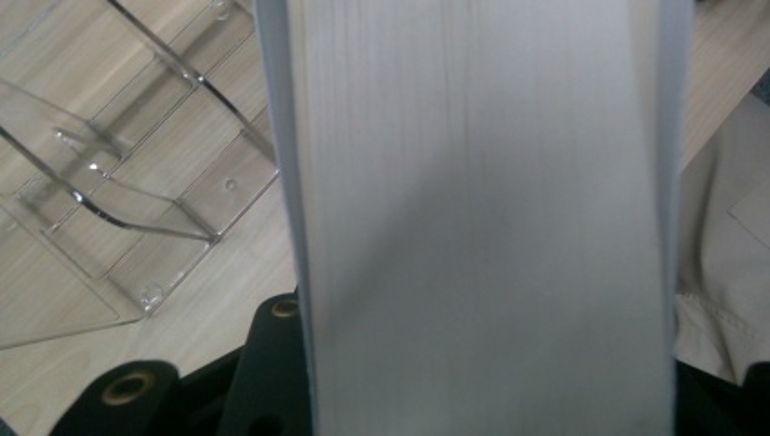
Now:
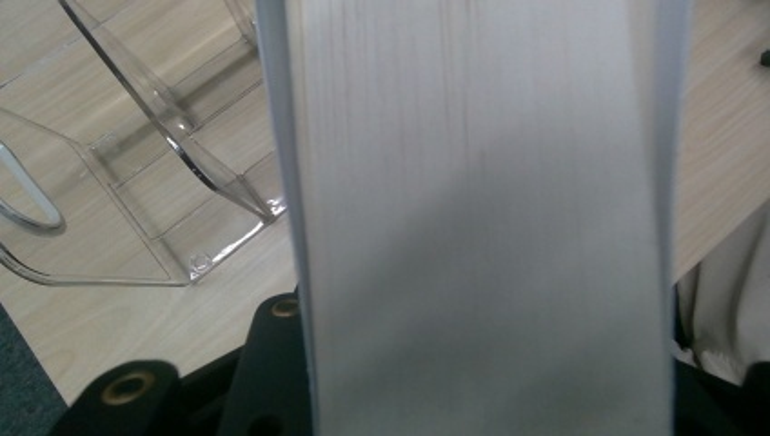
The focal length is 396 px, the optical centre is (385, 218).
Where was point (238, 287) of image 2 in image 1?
[195, 312]
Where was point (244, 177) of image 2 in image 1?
[182, 200]
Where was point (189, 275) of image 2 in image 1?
[143, 307]
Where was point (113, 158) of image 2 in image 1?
[43, 203]
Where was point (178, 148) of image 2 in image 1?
[79, 192]
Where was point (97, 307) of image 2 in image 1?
[53, 357]
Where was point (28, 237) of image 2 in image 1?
out of view
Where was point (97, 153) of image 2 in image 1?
[24, 201]
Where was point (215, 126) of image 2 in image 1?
[143, 153]
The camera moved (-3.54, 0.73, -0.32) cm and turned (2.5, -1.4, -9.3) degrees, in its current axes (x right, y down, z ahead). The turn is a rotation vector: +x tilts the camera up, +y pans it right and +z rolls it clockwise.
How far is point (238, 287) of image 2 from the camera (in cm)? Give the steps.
Match in image 1: (195, 312)
Lens distortion: small
Corrected for the turn = (195, 312) rotated by (-2.5, 1.4, 9.3) degrees = (191, 298)
Disparity in x = 191 − 238 = -47 px
Pixels from centre = 191 − 385 = -194 px
Depth = (focal length × move right − pixels from centre × move ahead) / disparity = (396 × (-3.54) − (-194) × (-0.32)) / (-47) = (-1401.84 − 62.08) / (-47) = -1463.92 / (-47) = 31.1 cm
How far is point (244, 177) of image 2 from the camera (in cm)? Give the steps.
Match in image 1: (182, 200)
Lens distortion: small
Corrected for the turn = (182, 200) rotated by (-2.5, 1.4, 9.3) degrees = (199, 186)
Disparity in x = 199 − 244 = -45 px
Pixels from centre = 199 − 385 = -186 px
Depth = (focal length × move right − pixels from centre × move ahead) / disparity = (396 × (-3.54) − (-186) × (-0.32)) / (-45) = (-1401.84 − 59.52) / (-45) = -1461.36 / (-45) = 32.5 cm
